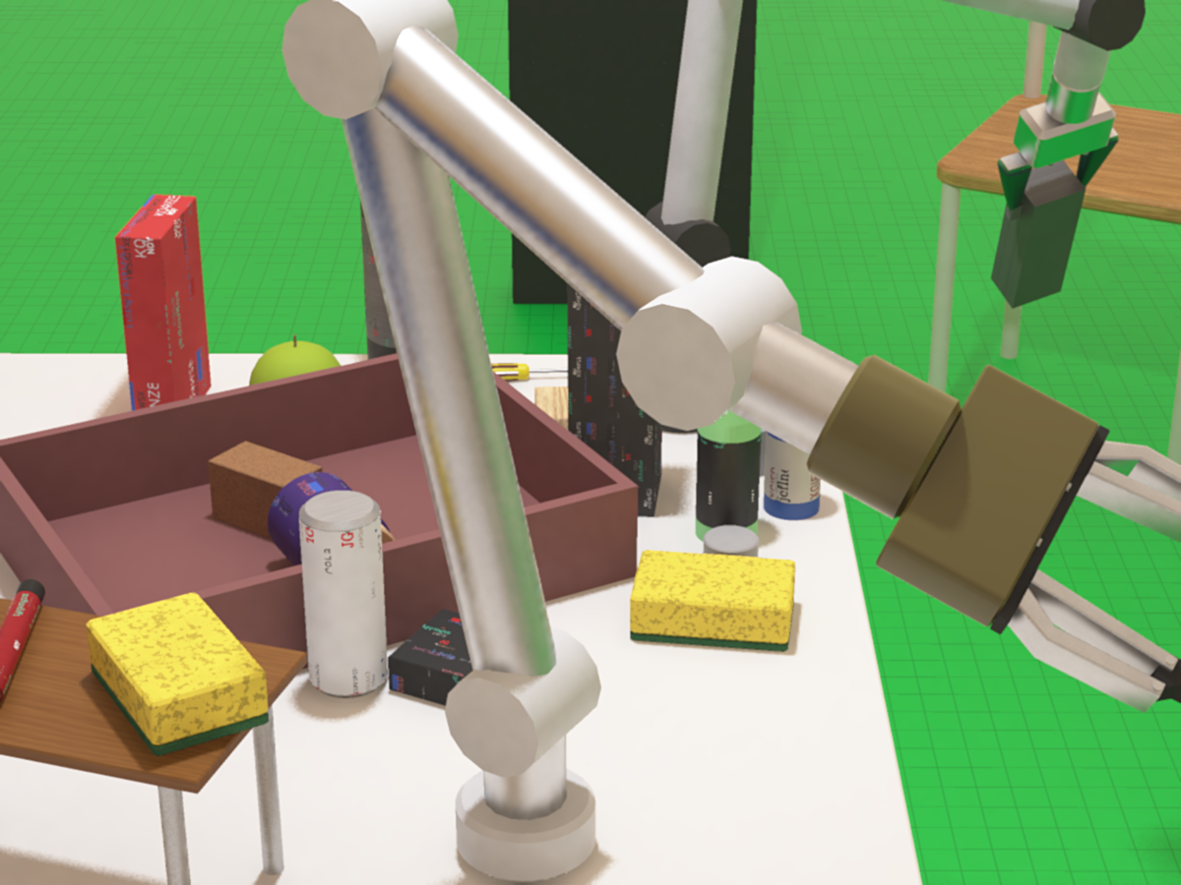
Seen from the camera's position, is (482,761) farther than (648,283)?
Yes

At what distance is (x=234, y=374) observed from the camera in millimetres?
2011

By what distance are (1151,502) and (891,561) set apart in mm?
130

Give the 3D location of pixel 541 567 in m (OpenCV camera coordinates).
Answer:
(-0.035, 0.090, 1.640)

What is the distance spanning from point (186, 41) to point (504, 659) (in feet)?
14.860

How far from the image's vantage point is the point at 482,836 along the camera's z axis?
1.348 meters

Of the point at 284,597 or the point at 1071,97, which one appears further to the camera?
the point at 1071,97

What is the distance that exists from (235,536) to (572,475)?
10.24 inches

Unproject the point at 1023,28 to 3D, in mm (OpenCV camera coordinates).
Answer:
(1079, -1035, 5708)

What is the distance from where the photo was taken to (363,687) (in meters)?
1.534

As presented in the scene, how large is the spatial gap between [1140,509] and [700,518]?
0.657m

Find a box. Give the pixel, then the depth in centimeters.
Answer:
(251,484), 172.2 centimeters

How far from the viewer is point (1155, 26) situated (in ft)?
18.779

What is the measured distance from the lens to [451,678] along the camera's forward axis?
151.7 cm

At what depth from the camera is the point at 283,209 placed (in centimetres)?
454.4

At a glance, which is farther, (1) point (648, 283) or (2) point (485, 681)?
(2) point (485, 681)

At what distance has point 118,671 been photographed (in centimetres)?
123.6

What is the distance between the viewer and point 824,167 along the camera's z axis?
15.649 ft
